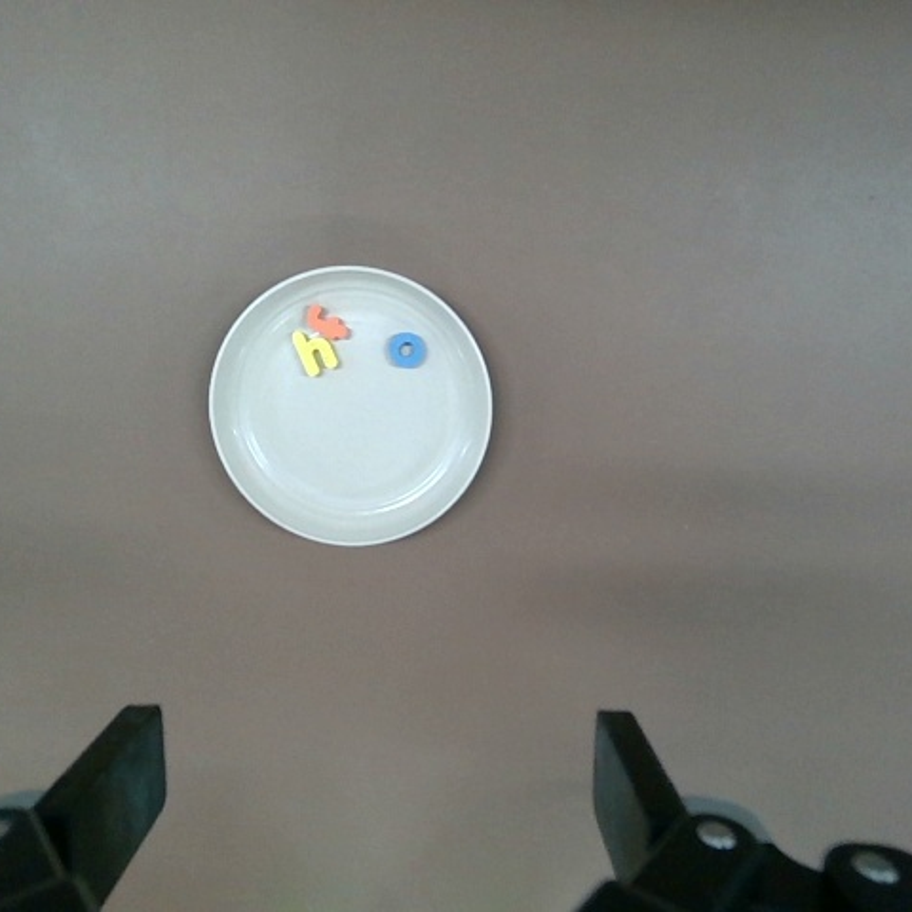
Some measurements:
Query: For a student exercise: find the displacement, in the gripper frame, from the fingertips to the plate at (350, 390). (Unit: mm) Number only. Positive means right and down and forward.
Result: -46, -66, +382
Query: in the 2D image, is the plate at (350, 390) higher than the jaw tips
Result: yes
